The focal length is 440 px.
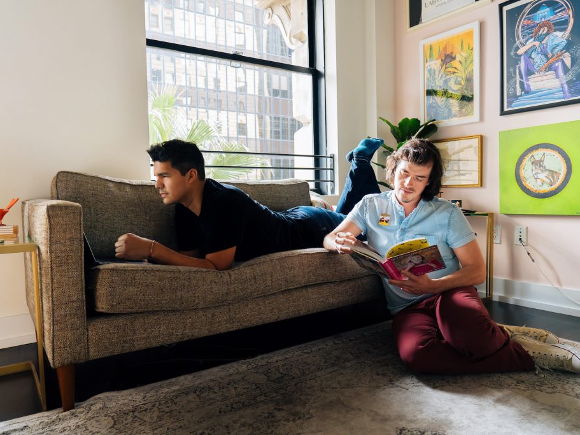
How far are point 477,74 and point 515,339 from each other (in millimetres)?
1975

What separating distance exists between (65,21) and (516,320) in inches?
112

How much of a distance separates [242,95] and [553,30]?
6.55 feet

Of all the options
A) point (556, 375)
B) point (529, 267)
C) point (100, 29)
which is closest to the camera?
point (556, 375)

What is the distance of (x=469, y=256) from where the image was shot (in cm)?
170

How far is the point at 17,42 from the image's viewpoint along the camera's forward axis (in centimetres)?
209

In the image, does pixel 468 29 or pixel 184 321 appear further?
pixel 468 29

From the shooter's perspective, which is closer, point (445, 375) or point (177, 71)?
point (445, 375)

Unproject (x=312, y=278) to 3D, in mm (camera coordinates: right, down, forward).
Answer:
(96, 263, 1888)

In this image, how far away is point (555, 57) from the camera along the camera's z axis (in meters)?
2.58

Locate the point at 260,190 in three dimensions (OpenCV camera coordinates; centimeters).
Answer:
(-17, -15, 249)

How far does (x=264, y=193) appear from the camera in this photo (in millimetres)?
2499

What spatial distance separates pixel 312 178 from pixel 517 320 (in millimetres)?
1787

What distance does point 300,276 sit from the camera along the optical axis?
6.06 feet

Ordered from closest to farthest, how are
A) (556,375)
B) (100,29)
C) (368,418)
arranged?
(368,418) → (556,375) → (100,29)

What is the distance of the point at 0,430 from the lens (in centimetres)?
124

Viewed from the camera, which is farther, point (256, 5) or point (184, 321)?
point (256, 5)

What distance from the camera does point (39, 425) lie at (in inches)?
50.1

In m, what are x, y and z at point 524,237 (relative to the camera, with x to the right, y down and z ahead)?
(1.49, 0.13, 2.80)

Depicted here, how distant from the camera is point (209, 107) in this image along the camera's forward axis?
9.94 feet

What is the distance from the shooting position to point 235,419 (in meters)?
1.28

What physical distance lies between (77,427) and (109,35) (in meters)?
1.96

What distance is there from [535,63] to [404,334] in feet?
6.59
